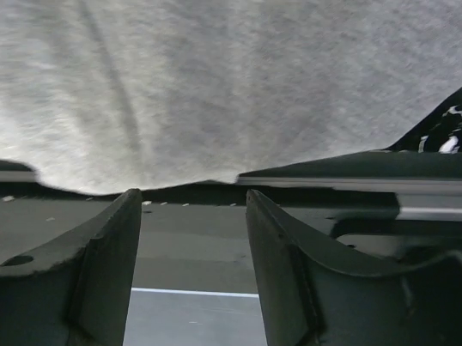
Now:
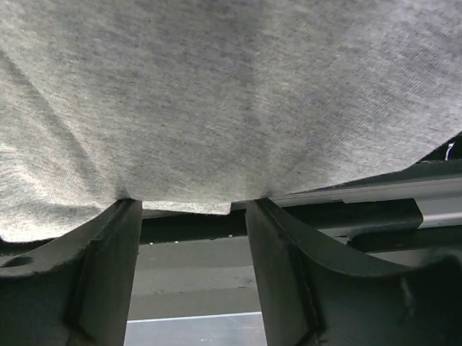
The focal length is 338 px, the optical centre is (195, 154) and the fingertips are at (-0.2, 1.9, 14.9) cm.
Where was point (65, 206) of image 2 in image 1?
[104, 158]
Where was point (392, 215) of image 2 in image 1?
[374, 204]
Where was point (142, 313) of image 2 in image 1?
[141, 281]
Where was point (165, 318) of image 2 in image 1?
[161, 289]
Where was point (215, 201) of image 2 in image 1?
[228, 168]
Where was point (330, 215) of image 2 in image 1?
[321, 197]
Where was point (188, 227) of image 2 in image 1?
[197, 192]
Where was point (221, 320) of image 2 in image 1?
[214, 299]
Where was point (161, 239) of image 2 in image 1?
[171, 201]
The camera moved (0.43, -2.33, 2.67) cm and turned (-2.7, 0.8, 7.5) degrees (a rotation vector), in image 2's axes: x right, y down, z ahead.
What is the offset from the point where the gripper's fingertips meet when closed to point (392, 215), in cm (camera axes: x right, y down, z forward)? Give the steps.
Match in image 1: (374, 204)
Lens distortion: small
Without the rotation = (374, 204) rotated by (2.7, -0.8, -7.5) degrees = (371, 164)
Parallax in y = 164 − 215 = -51 px
Pixels from centre = 164 − 154 = 10 px
Depth = (focal length × move down − pixels from centre × move ahead) / parallax = (338 × (-2.33) − 10 × 2.67) / (-51) = (-787.54 − 26.7) / (-51) = -814.24 / (-51) = 16.0 cm
Right of the camera = (x − centre x) × depth / focal length = (392 − 195) × 16.0 / 338 = 9.3 cm
Down from the camera = (y − centre y) × depth / focal length = (215 − 154) × 16.0 / 338 = 2.9 cm
Offset = (right, down, depth) − fingertips = (9.3, 2.9, 16.0) − (-0.2, 1.9, 14.9) = (9.5, 1.0, 1.1) cm
Between the fingers? no
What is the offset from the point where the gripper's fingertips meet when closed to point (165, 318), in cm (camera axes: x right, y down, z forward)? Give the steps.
Match in image 1: (161, 289)
Lens distortion: small
Without the rotation = (161, 289) rotated by (2.7, -0.8, -7.5) degrees = (173, 275)
Parallax in y = 275 − 318 = -43 px
Pixels from centre = 275 − 154 = 121 px
Depth = (focal length × move down − pixels from centre × move ahead) / parallax = (338 × (-2.33) − 121 × 2.67) / (-43) = (-787.54 − 323.07) / (-43) = -1110.61 / (-43) = 25.8 cm
Right of the camera = (x − centre x) × depth / focal length = (165 − 195) × 25.8 / 338 = -2.3 cm
Down from the camera = (y − centre y) × depth / focal length = (318 − 154) × 25.8 / 338 = 12.5 cm
Offset = (right, down, depth) − fingertips = (-2.3, 12.5, 25.8) − (-0.2, 1.9, 14.9) = (-2.1, 10.6, 10.9) cm
Between the fingers? no
